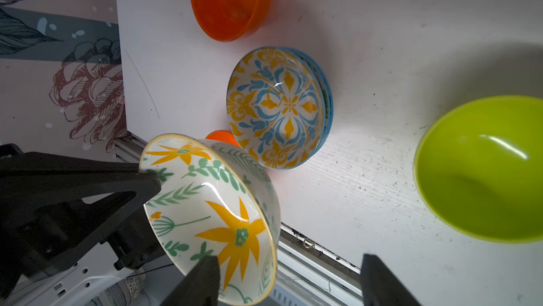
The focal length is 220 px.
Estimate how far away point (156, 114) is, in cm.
46.2
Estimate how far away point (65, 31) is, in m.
0.437
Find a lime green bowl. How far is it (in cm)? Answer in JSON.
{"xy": [507, 170], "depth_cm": 19.9}
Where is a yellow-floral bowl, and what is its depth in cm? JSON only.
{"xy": [213, 212], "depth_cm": 18.9}
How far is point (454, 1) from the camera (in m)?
0.200
